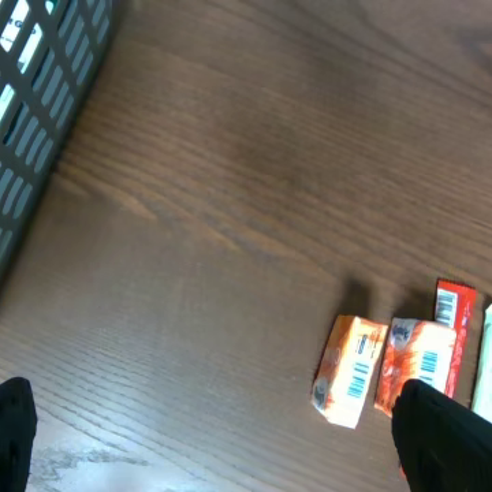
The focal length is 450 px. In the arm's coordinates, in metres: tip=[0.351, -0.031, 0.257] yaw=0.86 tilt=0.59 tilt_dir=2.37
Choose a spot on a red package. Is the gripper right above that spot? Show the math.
Red package: pixel (455, 294)
Going straight down, the gripper lands at: (194, 332)
Offset right in the image ≈ 0.212 m
Offset up in the image ≈ 0.034 m
Image right, in the arm's axes = (cos(yaw), sin(yaw)) = (cos(0.86), sin(0.86)) = (0.652, 0.758)
Image up, in the arm's axes = (-sin(yaw), cos(yaw)) = (-0.758, 0.652)
Move = offset right * image right + offset up * image up = 0.212 * (0.652, 0.758) + 0.034 * (-0.758, 0.652) = (0.112, 0.183) m
Target = tip + move = (0.351, -0.031) + (0.112, 0.183) = (0.463, 0.152) m
Length of the move = sqrt(0.112^2 + 0.183^2) = 0.215 m
Lined up (within 0.02 m)? 0.215 >= 0.02, so no
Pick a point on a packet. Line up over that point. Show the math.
Packet: pixel (358, 335)
Going straight down, the gripper lands at: (194, 332)
Offset right in the image ≈ 0.114 m
Offset up in the image ≈ 0.003 m
Image right, in the arm's axes = (cos(yaw), sin(yaw)) = (cos(0.86), sin(0.86)) = (0.652, 0.758)
Image up, in the arm's axes = (-sin(yaw), cos(yaw)) = (-0.758, 0.652)
Move = offset right * image right + offset up * image up = 0.114 * (0.652, 0.758) + 0.003 * (-0.758, 0.652) = (0.072, 0.088) m
Target = tip + move = (0.351, -0.031) + (0.072, 0.088) = (0.423, 0.057) m
Length of the move = sqrt(0.072^2 + 0.088^2) = 0.114 m
Lined up already (within 0.02 m)? 0.114 >= 0.02, so no
